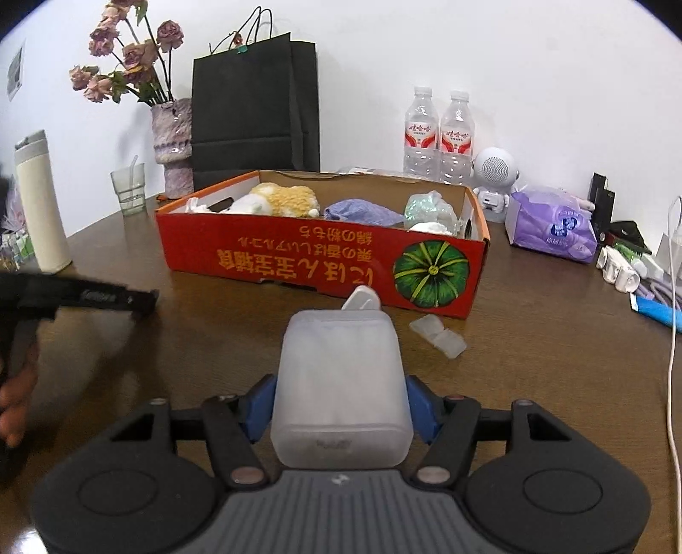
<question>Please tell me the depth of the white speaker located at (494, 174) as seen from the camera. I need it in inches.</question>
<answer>approximately 18 in</answer>
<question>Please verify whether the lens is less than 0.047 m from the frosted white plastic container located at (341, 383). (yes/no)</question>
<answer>no</answer>
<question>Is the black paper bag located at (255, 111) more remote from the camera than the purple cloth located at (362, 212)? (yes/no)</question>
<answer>yes</answer>
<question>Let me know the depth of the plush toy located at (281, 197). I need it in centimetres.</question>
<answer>approximately 40 cm</answer>
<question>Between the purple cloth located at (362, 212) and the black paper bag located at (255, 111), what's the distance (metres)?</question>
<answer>approximately 0.33 m</answer>
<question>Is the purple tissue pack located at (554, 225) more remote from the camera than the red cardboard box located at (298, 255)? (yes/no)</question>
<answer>yes</answer>
